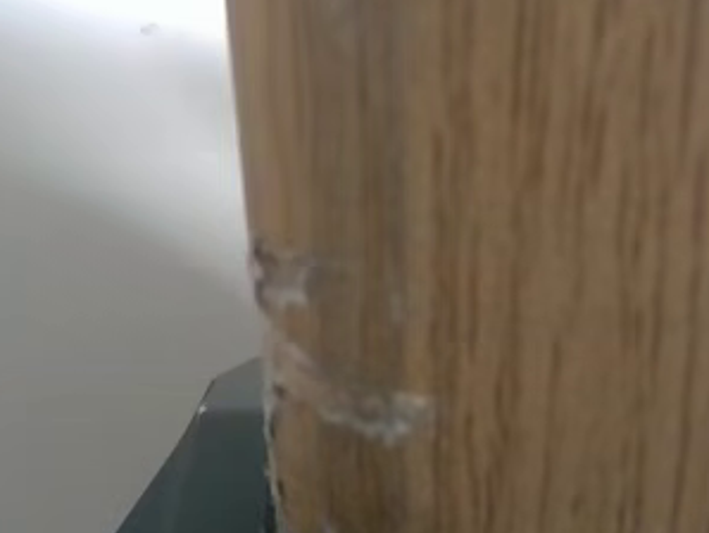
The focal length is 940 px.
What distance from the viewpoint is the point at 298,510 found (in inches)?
2.27

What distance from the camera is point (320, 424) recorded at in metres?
0.054

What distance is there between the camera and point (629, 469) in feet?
0.174

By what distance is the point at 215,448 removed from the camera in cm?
6.9

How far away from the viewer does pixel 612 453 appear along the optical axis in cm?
5.3

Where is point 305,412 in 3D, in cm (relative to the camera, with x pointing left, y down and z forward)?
(0.3, 0.9, 5.4)

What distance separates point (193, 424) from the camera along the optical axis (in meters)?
0.072

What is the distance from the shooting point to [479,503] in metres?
0.053

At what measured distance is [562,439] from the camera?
52 mm

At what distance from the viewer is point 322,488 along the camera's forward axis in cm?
5.6
